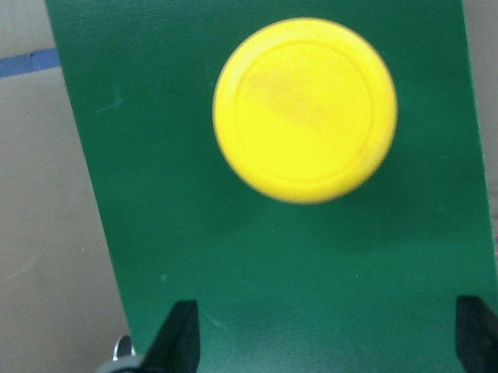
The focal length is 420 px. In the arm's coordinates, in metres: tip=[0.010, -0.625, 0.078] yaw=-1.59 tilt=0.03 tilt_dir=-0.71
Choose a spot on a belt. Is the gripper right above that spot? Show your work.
Belt: pixel (328, 345)
Spot straight below the gripper: (322, 296)
Error right in the picture ≈ 0.001 m
Error up in the picture ≈ -0.021 m
Picture right, in the arm's axes = (cos(yaw), sin(yaw)) = (cos(-1.59), sin(-1.59)) = (-0.019, -1.000)
Picture up, in the arm's axes = (-sin(yaw), cos(yaw)) = (1.000, -0.019)
Move = error right × picture right + error up × picture up = 0.001 × (-0.019, -1.000) + (-0.021) × (1.000, -0.019) = (-0.021, -0.001) m
Goal = tip + move = (0.010, -0.625) + (-0.021, -0.001) = (-0.011, -0.626) m
Length of the move = √((-0.021)² + (-0.001)²) = 0.021 m
Lined up (within 0.02 m)? 0.021 ≥ 0.02, so no
